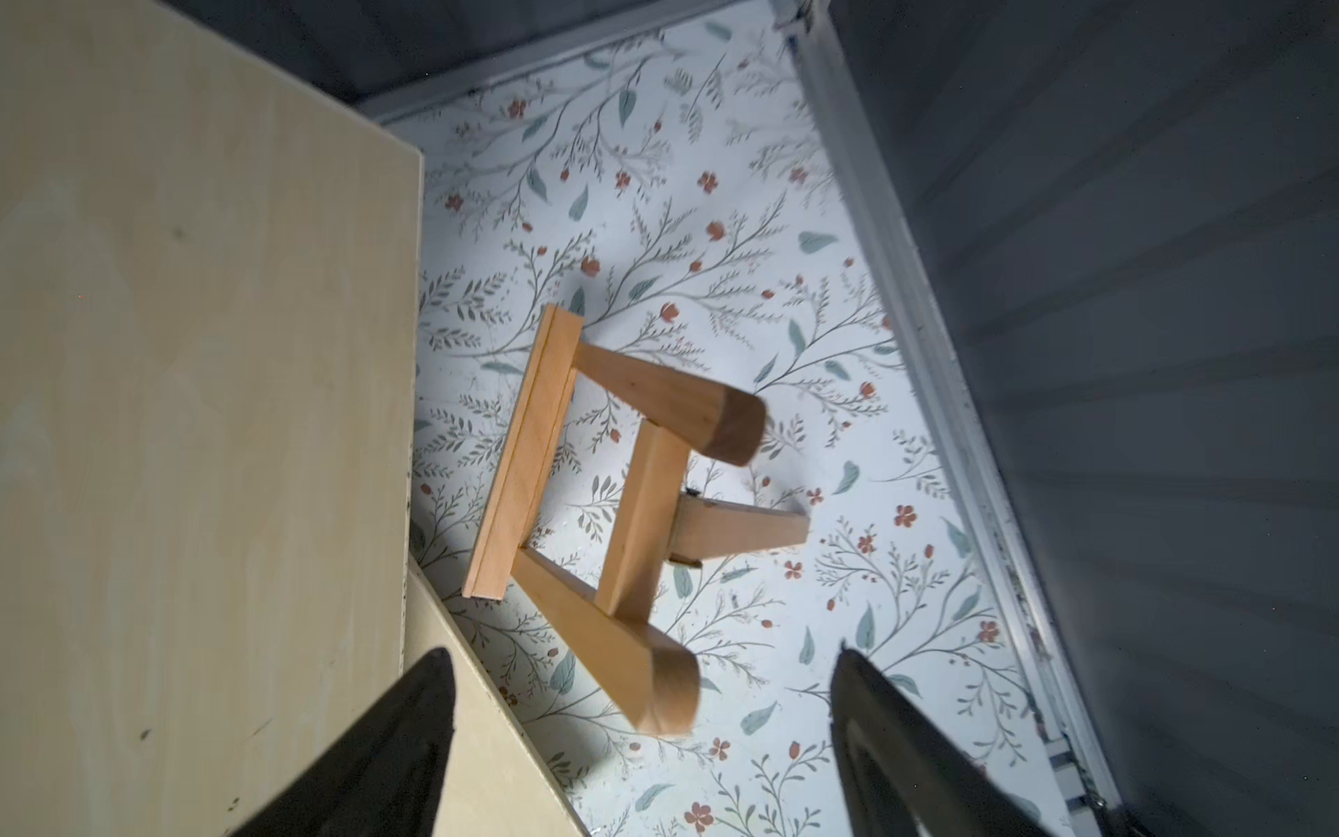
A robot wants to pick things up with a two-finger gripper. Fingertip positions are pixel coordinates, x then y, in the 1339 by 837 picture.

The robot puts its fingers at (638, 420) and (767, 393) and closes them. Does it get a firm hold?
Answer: Yes

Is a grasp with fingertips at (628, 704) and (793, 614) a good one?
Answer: No

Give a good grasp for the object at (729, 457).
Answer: [[574, 519], [789, 419]]

